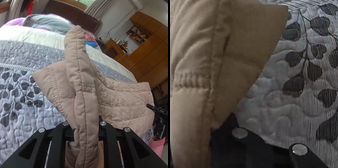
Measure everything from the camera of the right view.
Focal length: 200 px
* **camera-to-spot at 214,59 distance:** 8.3 centimeters.
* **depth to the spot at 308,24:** 23.7 centimeters.
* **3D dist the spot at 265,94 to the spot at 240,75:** 13.7 centimeters.
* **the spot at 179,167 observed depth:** 7.2 centimeters.
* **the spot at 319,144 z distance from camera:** 19.2 centimeters.
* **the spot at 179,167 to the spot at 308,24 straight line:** 22.0 centimeters.
